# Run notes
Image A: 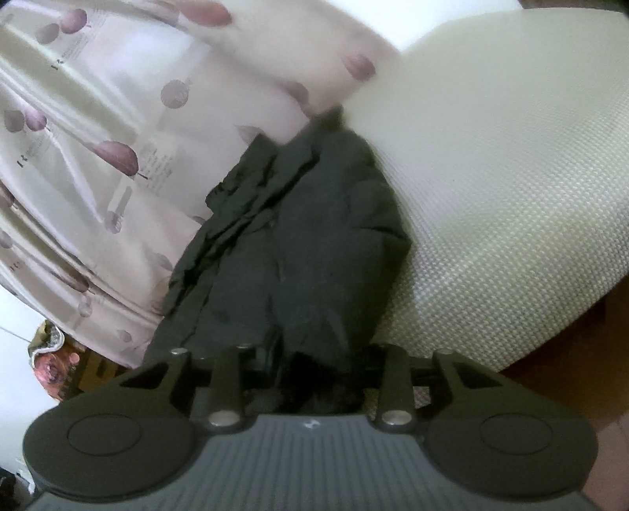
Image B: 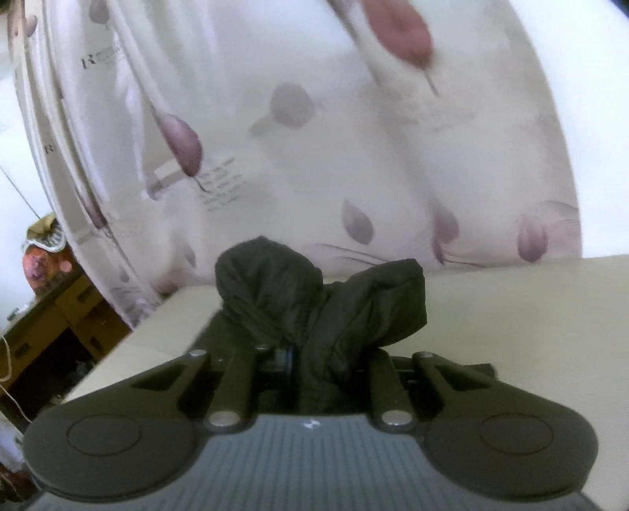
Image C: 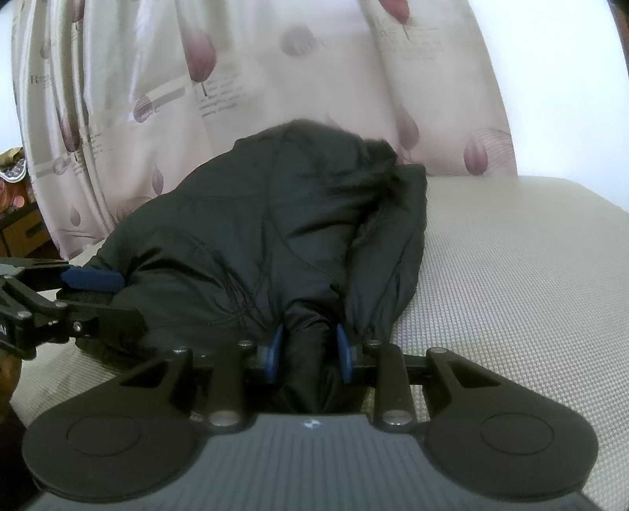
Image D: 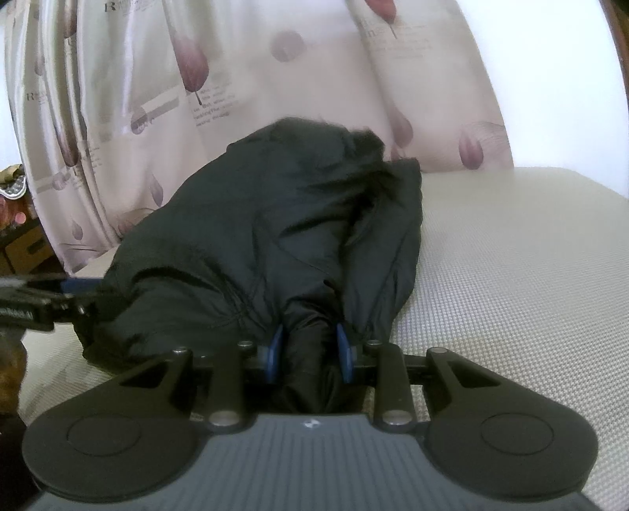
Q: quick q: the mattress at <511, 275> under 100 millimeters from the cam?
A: no
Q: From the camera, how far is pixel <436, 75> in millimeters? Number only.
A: 411
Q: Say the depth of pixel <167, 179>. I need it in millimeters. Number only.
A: 703
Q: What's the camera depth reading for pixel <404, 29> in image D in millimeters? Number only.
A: 377
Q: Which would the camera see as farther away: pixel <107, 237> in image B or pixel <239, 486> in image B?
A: pixel <107, 237> in image B
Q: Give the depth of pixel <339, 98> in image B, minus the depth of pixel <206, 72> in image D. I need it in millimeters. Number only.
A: -121
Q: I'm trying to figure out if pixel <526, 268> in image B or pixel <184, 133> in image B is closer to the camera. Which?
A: pixel <526, 268> in image B
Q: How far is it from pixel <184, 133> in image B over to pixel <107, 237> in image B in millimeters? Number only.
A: 564
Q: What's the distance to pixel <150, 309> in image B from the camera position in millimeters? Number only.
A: 1084
